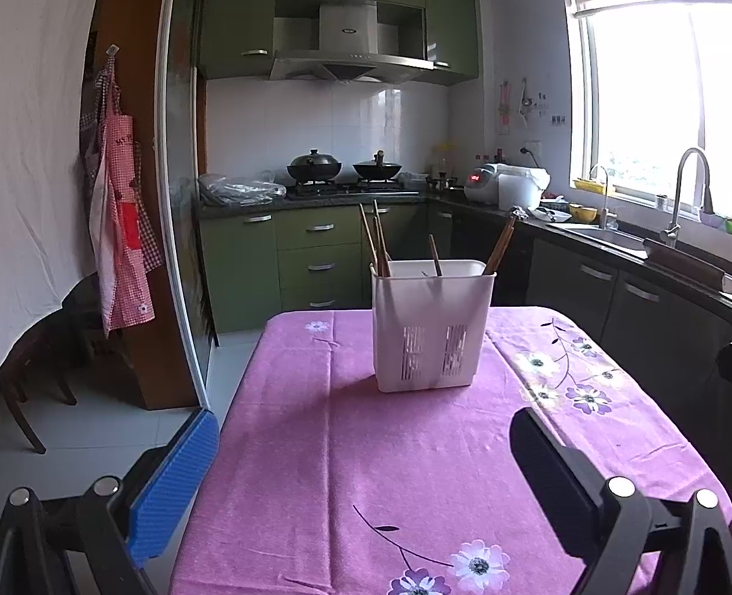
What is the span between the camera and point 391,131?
2.376 meters

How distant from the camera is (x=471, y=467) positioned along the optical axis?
0.332 meters

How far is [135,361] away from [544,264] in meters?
1.727

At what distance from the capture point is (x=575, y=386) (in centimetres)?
45.1

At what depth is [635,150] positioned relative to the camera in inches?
50.94

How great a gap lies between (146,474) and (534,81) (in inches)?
92.26

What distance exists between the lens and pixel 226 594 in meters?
0.192

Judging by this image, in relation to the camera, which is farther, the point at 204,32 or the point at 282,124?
the point at 282,124

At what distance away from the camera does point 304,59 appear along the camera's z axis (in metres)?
1.653

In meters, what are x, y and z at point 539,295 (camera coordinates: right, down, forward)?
(0.672, -0.013, 1.266)

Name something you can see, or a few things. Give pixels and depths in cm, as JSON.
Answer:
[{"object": "white holder", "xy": [432, 328], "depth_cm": 42.2}]

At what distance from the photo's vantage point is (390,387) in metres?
0.455

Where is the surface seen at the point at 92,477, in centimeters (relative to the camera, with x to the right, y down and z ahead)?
(-110.5, 71.1, 97.8)

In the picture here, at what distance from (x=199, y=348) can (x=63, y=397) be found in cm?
95.3

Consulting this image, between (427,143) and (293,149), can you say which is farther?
(427,143)

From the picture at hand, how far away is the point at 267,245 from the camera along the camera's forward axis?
6.139 feet

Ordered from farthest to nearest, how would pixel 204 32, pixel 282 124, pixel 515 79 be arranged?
1. pixel 282 124
2. pixel 515 79
3. pixel 204 32

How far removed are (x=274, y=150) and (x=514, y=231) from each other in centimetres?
161.7
